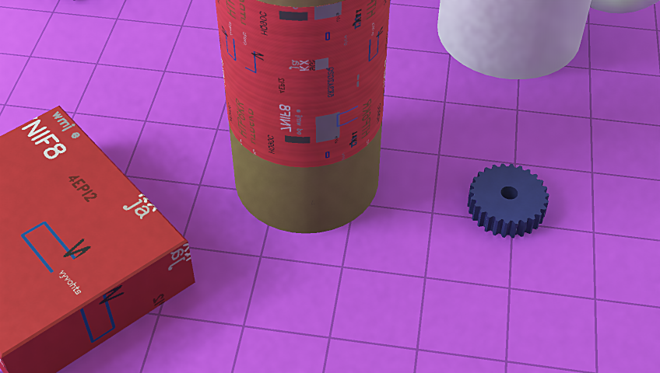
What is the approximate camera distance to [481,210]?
38.9 centimetres

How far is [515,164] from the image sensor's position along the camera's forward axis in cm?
41.8

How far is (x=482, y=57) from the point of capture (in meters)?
0.446

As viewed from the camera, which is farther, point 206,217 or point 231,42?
point 206,217

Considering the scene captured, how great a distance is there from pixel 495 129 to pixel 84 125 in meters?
0.179

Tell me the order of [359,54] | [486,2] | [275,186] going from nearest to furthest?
[359,54] < [275,186] < [486,2]

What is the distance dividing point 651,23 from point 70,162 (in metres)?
0.281

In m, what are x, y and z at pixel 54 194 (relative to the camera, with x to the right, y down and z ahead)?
(-0.103, 0.003, 0.370)

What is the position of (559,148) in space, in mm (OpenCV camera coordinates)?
(99, -16, 423)

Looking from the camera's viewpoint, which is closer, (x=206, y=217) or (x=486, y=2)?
(x=206, y=217)

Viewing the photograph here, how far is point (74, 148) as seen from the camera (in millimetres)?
385

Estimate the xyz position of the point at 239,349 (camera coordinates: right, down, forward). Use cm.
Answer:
(-3.3, 5.9, 35.9)

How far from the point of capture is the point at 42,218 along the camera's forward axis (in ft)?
1.190

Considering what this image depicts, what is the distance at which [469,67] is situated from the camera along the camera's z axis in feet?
1.495

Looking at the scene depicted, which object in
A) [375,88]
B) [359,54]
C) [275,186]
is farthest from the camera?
[275,186]

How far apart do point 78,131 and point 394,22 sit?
0.167m

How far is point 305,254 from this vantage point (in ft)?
1.269

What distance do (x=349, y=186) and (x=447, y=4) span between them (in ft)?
0.383

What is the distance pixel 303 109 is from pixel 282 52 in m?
0.027

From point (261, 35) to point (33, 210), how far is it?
115 mm

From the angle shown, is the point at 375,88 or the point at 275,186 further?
the point at 275,186

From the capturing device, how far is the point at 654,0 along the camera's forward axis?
0.434 meters

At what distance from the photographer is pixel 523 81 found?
17.72 inches
